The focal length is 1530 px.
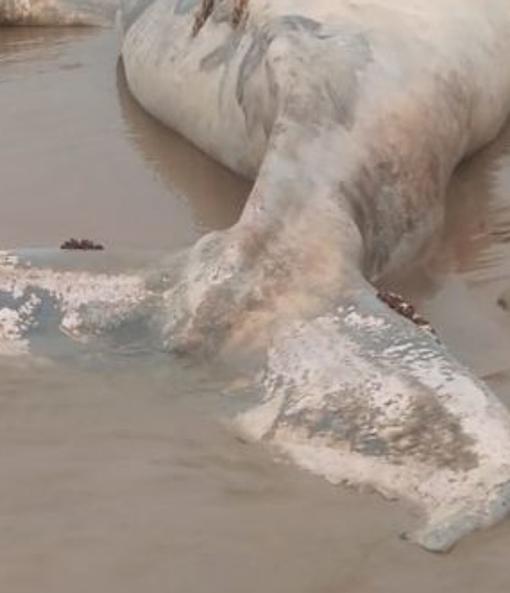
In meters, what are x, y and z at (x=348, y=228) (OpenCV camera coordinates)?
(0.26, -0.19, 4.27)

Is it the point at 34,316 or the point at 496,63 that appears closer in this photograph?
the point at 34,316

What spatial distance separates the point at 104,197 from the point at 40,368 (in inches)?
71.1

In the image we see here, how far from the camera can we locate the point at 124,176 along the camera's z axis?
18.6 ft

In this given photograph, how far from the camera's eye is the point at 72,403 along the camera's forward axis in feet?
11.6

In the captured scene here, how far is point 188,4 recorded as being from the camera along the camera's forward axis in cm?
632

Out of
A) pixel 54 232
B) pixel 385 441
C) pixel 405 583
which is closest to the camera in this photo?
pixel 405 583

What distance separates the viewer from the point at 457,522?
2972 mm

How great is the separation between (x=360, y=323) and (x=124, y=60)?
335cm

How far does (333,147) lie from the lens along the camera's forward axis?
182 inches

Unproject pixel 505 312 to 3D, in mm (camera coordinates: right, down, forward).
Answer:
(712, 45, 4396)

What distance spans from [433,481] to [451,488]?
0.04 m

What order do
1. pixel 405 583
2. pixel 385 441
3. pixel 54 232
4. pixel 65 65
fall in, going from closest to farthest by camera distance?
pixel 405 583 < pixel 385 441 < pixel 54 232 < pixel 65 65

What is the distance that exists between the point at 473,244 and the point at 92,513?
2290 millimetres

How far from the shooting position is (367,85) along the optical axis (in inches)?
194

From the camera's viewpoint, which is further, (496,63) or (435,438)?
(496,63)

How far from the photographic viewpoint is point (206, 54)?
586cm

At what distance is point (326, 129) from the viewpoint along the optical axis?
4.68 meters

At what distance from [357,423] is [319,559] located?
0.57 m

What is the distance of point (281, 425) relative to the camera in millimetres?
3447

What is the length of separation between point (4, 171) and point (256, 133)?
39.9 inches

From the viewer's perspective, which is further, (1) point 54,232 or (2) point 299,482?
(1) point 54,232

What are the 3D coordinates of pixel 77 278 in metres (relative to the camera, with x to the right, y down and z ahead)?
(-0.46, -0.05, 4.00)
